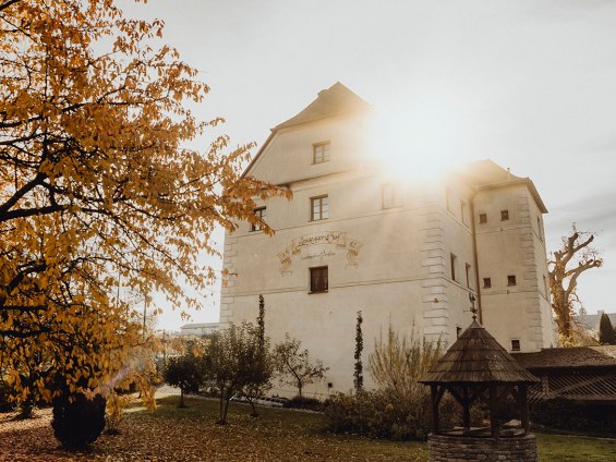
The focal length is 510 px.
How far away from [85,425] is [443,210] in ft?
58.6

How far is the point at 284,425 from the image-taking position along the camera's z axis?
61.4 ft

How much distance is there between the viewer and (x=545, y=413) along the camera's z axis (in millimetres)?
21182

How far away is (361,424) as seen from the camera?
17.7 metres

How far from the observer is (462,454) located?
11.2 metres

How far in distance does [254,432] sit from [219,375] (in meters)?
3.02

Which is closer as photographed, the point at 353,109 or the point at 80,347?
the point at 80,347

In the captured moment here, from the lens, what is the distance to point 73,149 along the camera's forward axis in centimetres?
598

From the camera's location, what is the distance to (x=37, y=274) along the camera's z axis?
6440mm

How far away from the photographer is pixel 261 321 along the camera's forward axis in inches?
1025

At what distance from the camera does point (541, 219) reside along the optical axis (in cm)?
3339

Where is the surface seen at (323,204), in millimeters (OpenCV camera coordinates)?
(757, -1371, 26491)

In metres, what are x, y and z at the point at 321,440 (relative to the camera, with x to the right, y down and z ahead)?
(0.39, 6.59, 16.22)

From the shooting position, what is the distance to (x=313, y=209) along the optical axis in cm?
2672

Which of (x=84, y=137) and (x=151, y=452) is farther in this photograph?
(x=151, y=452)

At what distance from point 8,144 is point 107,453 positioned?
30.5ft

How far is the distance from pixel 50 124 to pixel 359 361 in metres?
19.8

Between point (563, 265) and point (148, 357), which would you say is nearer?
point (148, 357)

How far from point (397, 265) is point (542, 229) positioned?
14005 mm

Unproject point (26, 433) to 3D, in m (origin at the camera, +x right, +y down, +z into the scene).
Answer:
(-8.77, 6.31, 15.42)

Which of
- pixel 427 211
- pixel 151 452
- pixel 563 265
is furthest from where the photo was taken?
pixel 563 265

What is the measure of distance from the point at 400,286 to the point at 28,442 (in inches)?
629

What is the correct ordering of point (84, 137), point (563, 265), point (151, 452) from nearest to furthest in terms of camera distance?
1. point (84, 137)
2. point (151, 452)
3. point (563, 265)
